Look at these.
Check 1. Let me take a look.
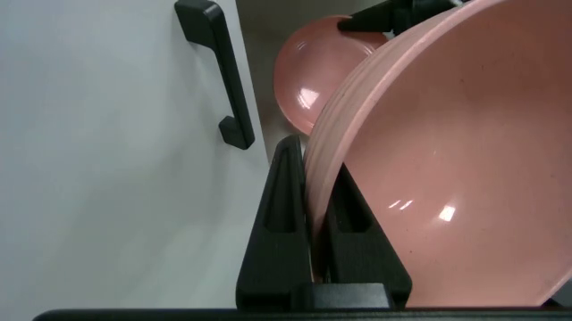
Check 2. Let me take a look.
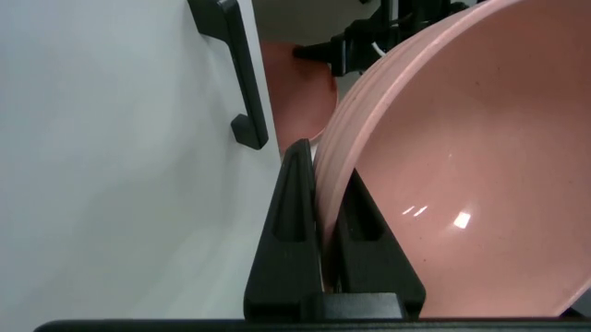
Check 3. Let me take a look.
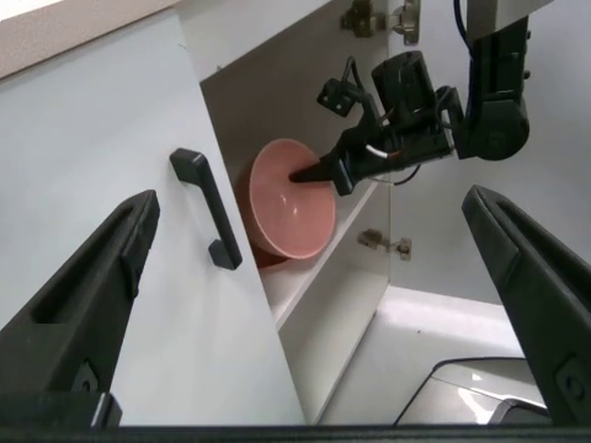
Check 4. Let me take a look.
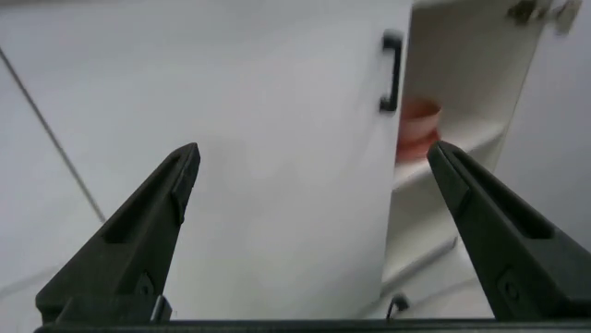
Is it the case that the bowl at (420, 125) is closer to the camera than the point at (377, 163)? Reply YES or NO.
NO
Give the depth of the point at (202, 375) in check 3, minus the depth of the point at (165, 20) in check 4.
8.7 centimeters
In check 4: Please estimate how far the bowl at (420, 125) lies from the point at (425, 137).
4.6 centimeters
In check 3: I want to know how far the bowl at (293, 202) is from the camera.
53.0 centimeters
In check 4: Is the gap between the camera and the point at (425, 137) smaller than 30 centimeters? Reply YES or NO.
NO
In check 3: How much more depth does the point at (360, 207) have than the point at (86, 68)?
45.8 centimeters
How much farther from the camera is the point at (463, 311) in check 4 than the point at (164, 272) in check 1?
53.7 centimeters
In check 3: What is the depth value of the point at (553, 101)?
52.8 centimeters
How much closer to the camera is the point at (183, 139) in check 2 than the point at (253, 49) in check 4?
10.8 centimeters
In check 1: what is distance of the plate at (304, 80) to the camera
41.9 centimeters
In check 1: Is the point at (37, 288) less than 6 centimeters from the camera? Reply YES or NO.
NO
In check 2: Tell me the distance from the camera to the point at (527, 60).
12.3 centimeters
